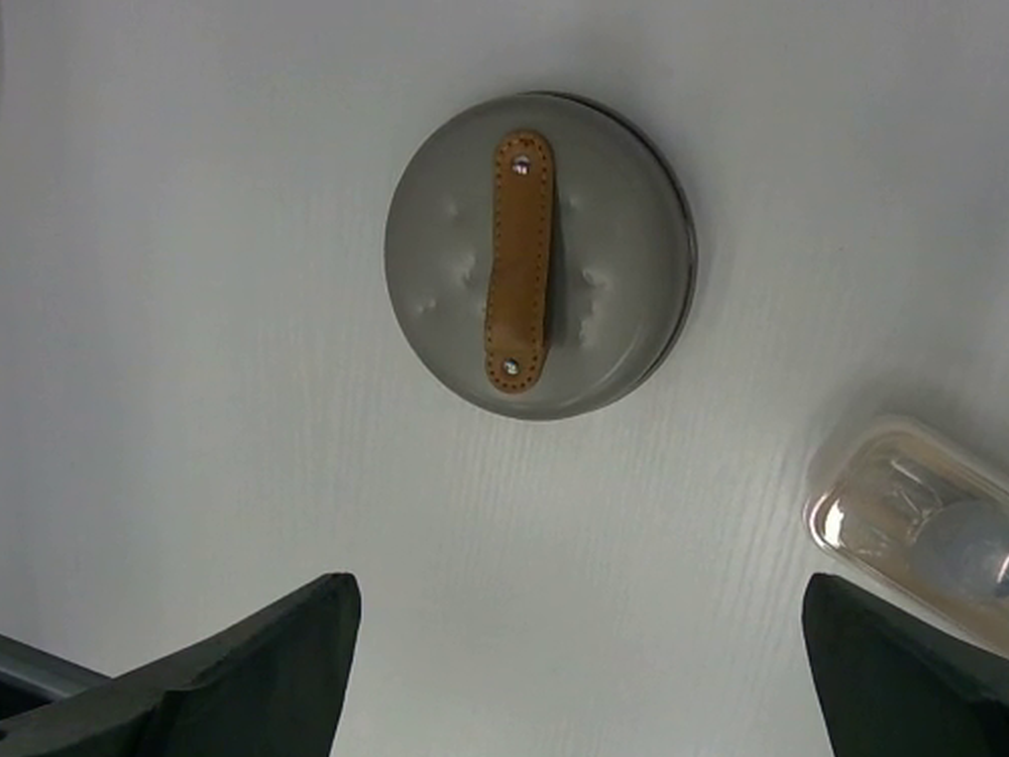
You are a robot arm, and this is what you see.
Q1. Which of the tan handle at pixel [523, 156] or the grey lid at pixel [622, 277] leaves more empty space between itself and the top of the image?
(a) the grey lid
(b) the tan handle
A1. (a) the grey lid

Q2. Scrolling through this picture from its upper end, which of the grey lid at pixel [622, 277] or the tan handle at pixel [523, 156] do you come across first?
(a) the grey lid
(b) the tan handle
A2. (b) the tan handle

